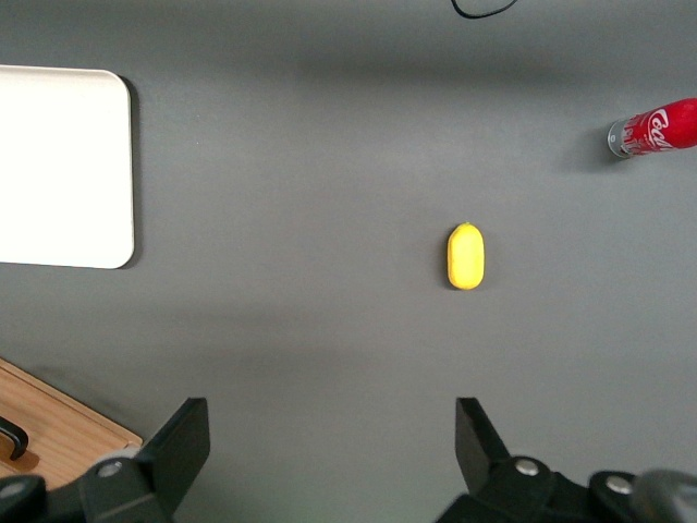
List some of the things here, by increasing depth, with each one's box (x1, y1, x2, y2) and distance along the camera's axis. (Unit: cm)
1. red soda can: [608, 98, 697, 158]; 43.6 cm
2. yellow oval object: [448, 223, 485, 290]; 53.0 cm
3. wooden box: [0, 360, 143, 489]; 54.3 cm
4. white tray: [0, 65, 134, 268]; 58.3 cm

